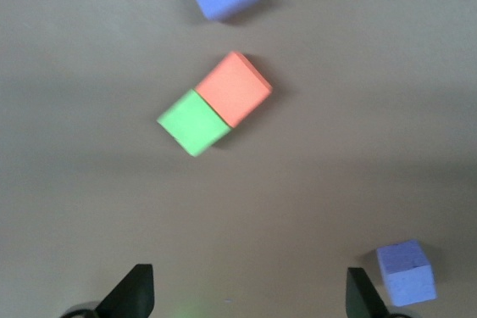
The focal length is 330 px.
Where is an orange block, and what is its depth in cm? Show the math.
Position in the image: (235, 87)
Edges: (214, 109), (254, 68)
Size in the image = sqrt((254 - 214)^2 + (109 - 68)^2) = 57 px
Physical size ≈ 6.5 cm
Distance = focal length * physical size / size in the image = 330 * 6.5 / 57 = 37.6 cm
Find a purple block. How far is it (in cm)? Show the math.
Position in the image: (405, 266)
Edges: (382, 279), (430, 267)
Size in the image = sqrt((430 - 382)^2 + (279 - 267)^2) = 49 px
Physical size ≈ 6.5 cm
Distance = focal length * physical size / size in the image = 330 * 6.5 / 49 = 43.8 cm
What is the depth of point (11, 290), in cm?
56.5
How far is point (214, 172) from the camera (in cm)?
47.2
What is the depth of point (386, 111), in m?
0.43
